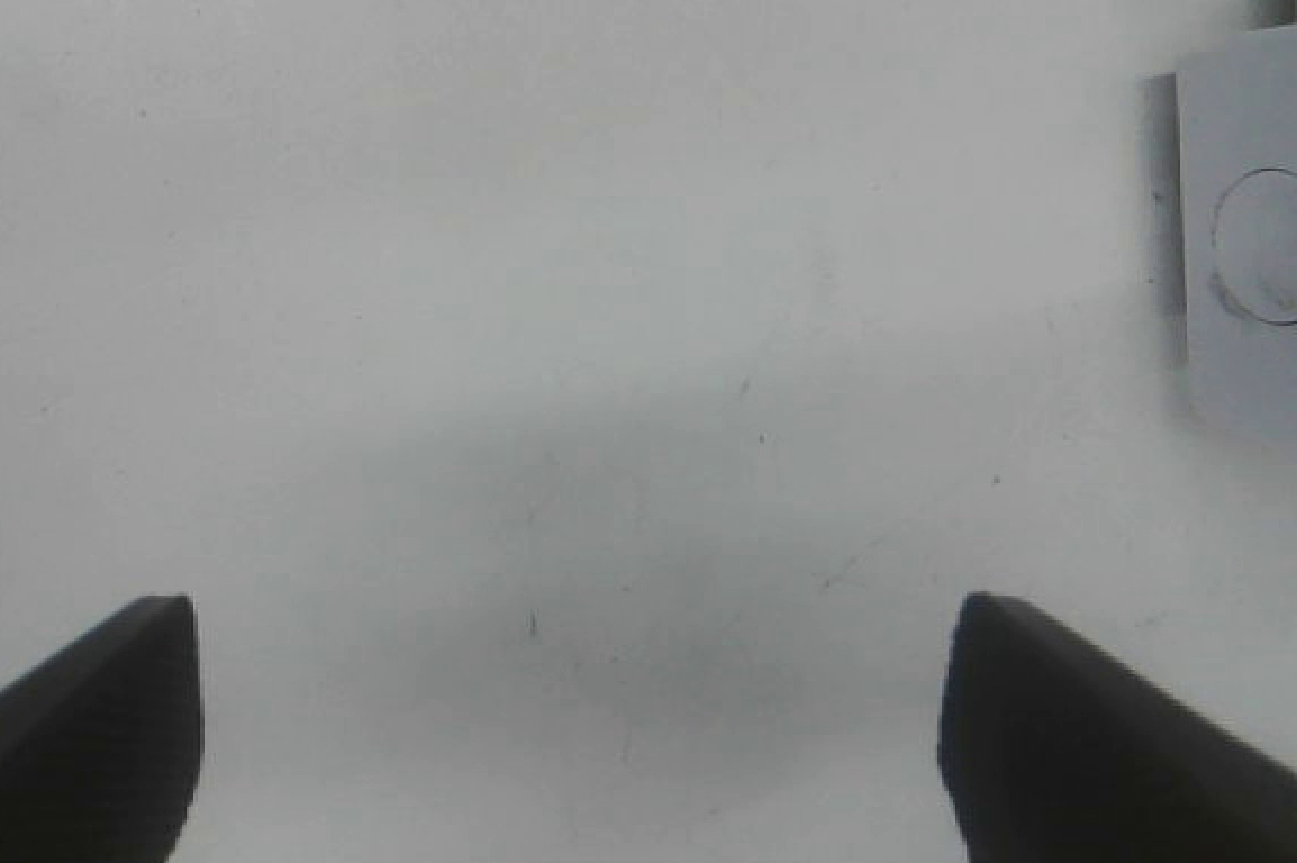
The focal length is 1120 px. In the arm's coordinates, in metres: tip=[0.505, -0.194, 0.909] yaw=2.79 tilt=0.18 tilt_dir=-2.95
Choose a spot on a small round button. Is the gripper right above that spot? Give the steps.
Small round button: at (1255, 232)
Spot straight below the gripper: (461, 338)
Error right in the image ≈ 0.180 m
Error up in the image ≈ 0.029 m
Image right, in the arm's axes = (cos(yaw), sin(yaw)) = (cos(2.79), sin(2.79)) = (-0.939, 0.344)
Image up, in the arm's axes = (-sin(yaw), cos(yaw)) = (-0.344, -0.939)
Move = error right × image right + error up × image up = 0.180 × (-0.939, 0.344) + 0.029 × (-0.344, -0.939) = (-0.179, 0.035) m
Target = tip + move = (0.505, -0.194) + (-0.179, 0.035) = (0.326, -0.159) m
Length of the move = √((-0.179)² + 0.035²) = 0.182 m
Lined up (within 0.02 m)? 0.182 ≥ 0.02, so no
